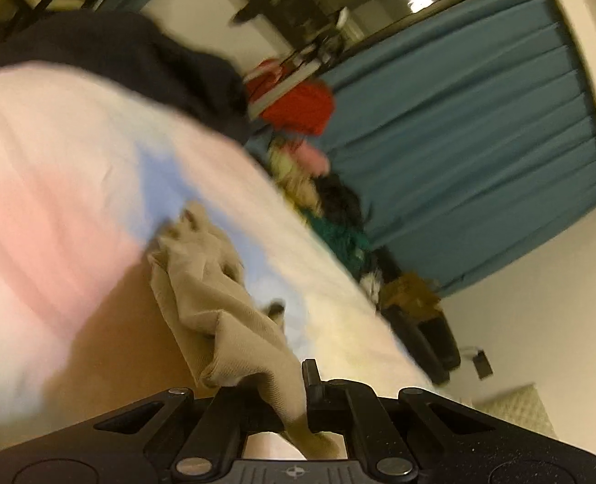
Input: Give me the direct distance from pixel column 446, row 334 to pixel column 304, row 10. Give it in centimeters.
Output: 199.1 cm
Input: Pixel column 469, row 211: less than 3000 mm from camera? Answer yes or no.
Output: yes
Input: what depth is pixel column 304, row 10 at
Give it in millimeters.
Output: 1589 mm
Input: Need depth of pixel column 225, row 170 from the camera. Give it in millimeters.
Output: 626 mm
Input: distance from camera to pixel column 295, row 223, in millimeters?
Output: 797 mm
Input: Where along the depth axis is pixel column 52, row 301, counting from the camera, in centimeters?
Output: 22.3 cm
